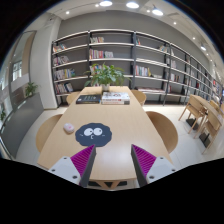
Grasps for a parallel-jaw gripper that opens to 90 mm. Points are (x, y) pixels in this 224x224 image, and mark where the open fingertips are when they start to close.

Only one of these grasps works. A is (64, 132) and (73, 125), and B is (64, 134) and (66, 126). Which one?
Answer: A

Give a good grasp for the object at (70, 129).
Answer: [[65, 132], [76, 128]]

